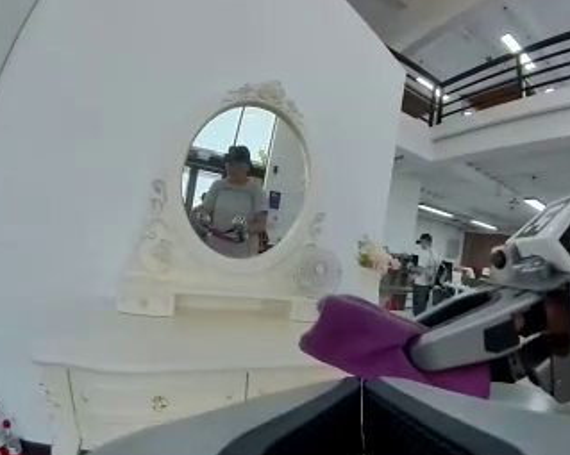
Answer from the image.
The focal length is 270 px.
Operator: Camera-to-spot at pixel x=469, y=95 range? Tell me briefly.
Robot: Approximately 2.88 meters.
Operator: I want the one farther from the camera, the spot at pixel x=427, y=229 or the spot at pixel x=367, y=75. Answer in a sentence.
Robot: The farther one is the spot at pixel x=427, y=229.
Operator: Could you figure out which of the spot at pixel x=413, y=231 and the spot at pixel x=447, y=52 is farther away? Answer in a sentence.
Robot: The spot at pixel x=413, y=231 is the farther one.
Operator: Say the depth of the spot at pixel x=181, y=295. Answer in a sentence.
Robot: That's 0.86 meters.
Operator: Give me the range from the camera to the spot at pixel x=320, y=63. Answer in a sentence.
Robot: It's about 1.06 meters away.
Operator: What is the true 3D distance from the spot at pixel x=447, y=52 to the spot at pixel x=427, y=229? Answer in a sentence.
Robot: That's roughly 3.37 meters.
